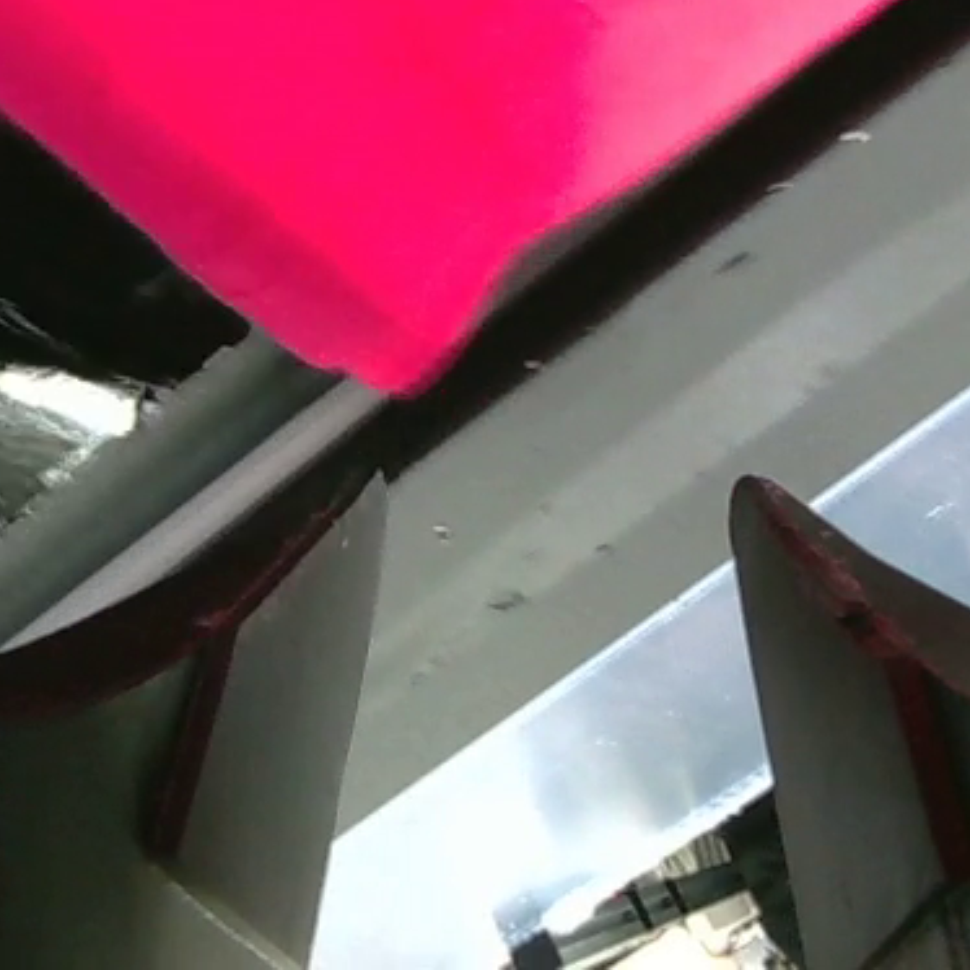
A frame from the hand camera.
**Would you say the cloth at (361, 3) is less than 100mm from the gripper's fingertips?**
Yep

